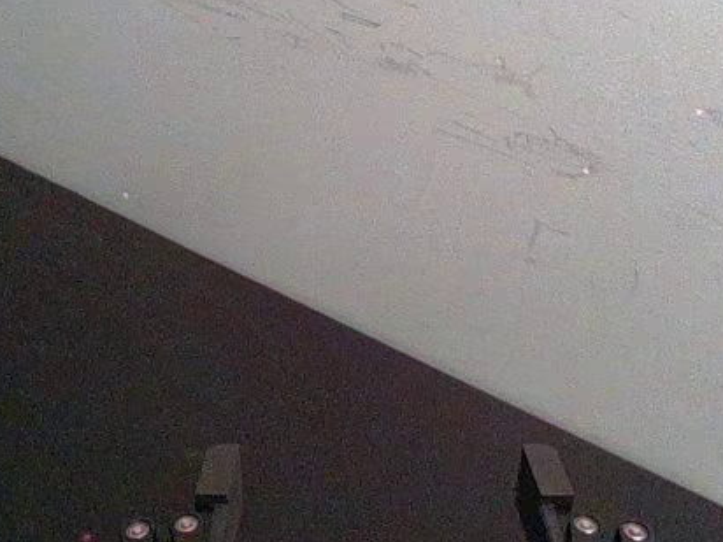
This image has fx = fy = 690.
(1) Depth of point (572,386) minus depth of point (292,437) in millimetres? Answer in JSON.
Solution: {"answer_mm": 89}
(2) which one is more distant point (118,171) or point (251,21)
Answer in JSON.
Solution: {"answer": "point (118,171)"}
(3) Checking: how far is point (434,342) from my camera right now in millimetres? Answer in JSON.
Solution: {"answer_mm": 449}
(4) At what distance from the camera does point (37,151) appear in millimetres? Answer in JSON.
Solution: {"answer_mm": 472}
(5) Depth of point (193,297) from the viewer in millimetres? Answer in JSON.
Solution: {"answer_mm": 413}
